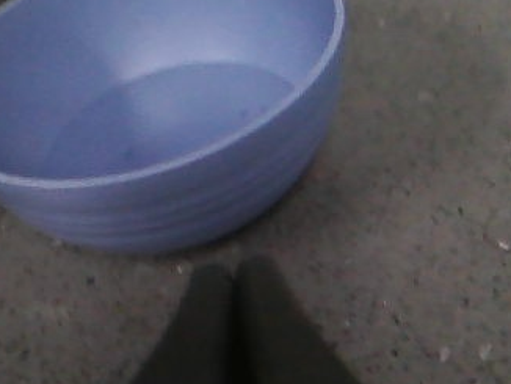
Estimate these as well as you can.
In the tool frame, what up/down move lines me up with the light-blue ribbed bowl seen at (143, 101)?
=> In the gripper frame, the vertical correction needed to align with the light-blue ribbed bowl seen at (143, 101) is 4.3 centimetres down.
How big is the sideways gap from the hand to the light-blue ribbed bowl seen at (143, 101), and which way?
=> About 3.9 centimetres left.
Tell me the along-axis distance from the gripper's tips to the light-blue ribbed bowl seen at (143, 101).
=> The light-blue ribbed bowl seen at (143, 101) is 21.7 centimetres ahead.
